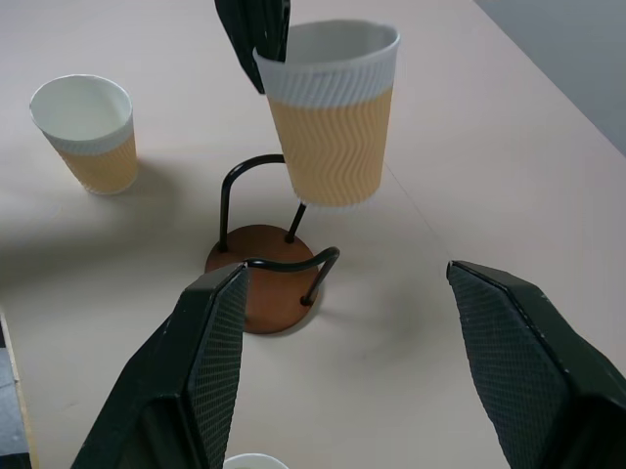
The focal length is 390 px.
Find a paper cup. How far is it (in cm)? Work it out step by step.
Location: (81, 111)
Endpoints: (60, 155), (130, 102)
Apparent size = sqrt((130 - 60)**2 + (155 - 102)**2) = 88 px
Physical size ~ 7.0 cm
Depth = focal length * physical size / apparent size = 390 * 7.0 / 88 = 31.0 cm
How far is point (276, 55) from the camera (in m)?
0.193
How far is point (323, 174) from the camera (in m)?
0.220
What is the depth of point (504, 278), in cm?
8.3
